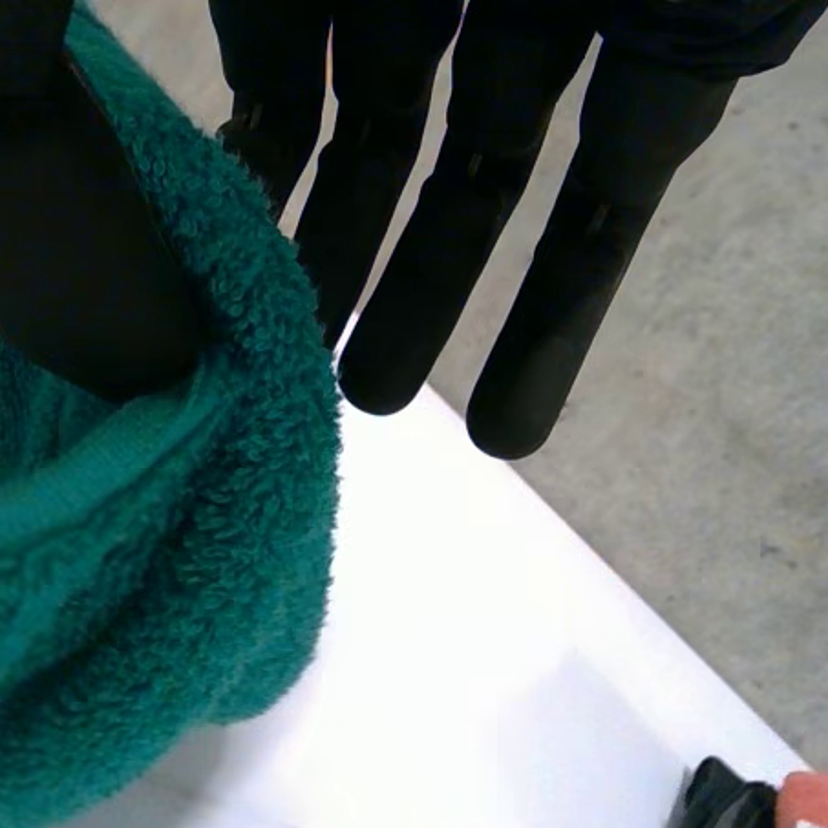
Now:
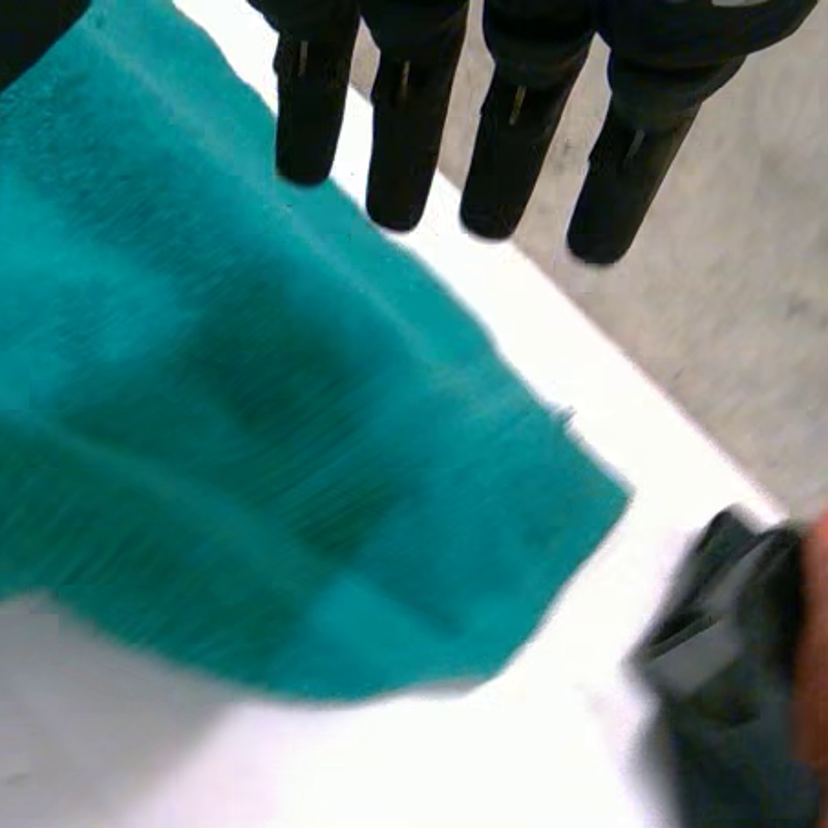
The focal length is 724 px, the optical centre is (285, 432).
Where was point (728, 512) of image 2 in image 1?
[714, 759]
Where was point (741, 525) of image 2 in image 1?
[726, 771]
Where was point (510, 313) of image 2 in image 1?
[521, 558]
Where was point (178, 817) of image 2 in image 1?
out of view
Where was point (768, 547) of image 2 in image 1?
[744, 806]
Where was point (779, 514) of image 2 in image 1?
[769, 732]
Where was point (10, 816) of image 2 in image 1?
out of view
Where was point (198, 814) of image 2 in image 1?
out of view
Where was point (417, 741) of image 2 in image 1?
out of view
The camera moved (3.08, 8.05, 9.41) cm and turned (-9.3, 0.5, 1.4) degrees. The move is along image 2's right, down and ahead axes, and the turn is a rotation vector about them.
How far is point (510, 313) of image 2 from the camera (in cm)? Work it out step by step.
In image 1: (521, 558)
Lens distortion: small
Without the rotation = (521, 558) rotated by (9.3, -0.5, -1.4) degrees = (512, 433)
Disparity in y = 433 - 313 = 120 px
Pixels from centre = 433 - 432 = 1 px
Depth = (focal length · move down - pixels from centre · move ahead) / disparity = (724 · 8.05 - 1 · 9.41) / 120 = (5828.2 - 9.41) / 120 = 5818.79 / 120 = 48.5 cm
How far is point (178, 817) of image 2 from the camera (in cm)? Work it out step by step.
In image 1: out of view, so can't triangulate
Depth by eye ≈ 15.1 cm
